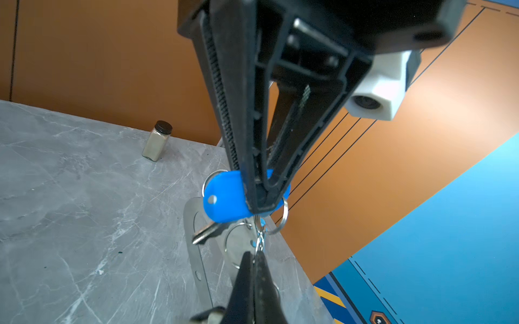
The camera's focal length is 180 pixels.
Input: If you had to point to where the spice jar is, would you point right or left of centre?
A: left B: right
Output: A
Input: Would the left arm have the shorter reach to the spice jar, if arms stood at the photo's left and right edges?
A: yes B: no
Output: A
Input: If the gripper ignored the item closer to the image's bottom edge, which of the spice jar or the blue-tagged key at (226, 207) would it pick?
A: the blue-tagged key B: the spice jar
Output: B
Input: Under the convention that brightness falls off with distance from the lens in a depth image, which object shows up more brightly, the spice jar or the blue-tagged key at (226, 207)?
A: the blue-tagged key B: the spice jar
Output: A
